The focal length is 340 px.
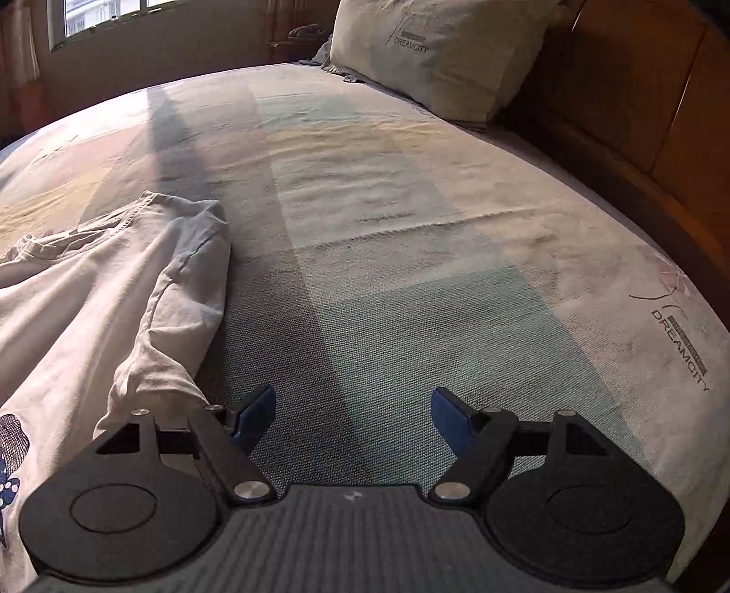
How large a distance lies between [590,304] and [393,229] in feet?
0.619

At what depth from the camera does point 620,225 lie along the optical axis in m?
0.350

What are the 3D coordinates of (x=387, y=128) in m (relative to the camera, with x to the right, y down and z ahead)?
(0.053, -0.286, 0.473)

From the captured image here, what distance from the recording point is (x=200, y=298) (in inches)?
8.59

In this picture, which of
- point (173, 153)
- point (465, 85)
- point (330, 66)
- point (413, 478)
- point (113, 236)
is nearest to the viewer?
point (413, 478)

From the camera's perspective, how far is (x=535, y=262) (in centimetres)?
27.3

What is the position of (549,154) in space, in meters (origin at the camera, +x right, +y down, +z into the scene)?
(0.361, -0.291, 0.501)

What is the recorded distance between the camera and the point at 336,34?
73.6 centimetres

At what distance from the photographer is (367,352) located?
205 millimetres

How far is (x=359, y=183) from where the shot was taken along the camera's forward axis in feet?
1.138

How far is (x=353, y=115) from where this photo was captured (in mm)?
515

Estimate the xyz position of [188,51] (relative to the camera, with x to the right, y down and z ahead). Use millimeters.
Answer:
(-1070, -1699, 1521)

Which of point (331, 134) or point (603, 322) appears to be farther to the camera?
point (331, 134)

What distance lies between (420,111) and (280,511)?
2.244 feet

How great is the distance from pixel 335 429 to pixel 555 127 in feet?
2.056

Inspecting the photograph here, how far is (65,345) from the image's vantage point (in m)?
0.176

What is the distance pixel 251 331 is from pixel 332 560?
0.594ft

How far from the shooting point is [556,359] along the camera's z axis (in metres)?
0.204

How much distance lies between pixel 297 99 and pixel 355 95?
0.426 ft

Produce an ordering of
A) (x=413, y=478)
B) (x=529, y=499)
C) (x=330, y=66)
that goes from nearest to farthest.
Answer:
(x=529, y=499) < (x=413, y=478) < (x=330, y=66)

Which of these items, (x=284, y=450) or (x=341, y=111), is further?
(x=341, y=111)

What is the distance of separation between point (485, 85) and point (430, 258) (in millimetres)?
446

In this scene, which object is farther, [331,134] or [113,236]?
[331,134]
